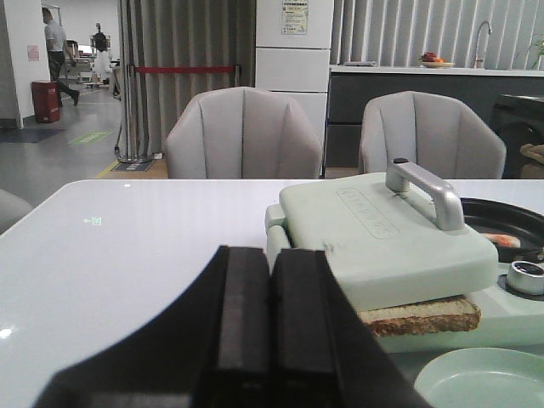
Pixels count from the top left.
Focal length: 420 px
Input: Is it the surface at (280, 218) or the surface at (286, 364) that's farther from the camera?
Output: surface at (280, 218)
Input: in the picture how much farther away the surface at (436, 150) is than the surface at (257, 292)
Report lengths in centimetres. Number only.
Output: 132.6
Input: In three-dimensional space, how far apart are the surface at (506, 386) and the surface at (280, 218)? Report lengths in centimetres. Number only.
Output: 26.8
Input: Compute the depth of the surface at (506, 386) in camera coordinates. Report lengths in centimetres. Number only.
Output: 35.7
